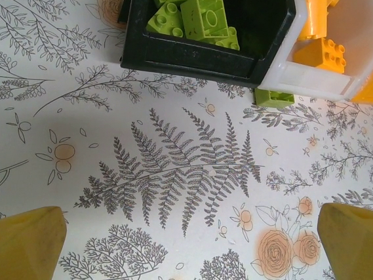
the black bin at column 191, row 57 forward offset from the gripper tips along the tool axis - 4.9 inches
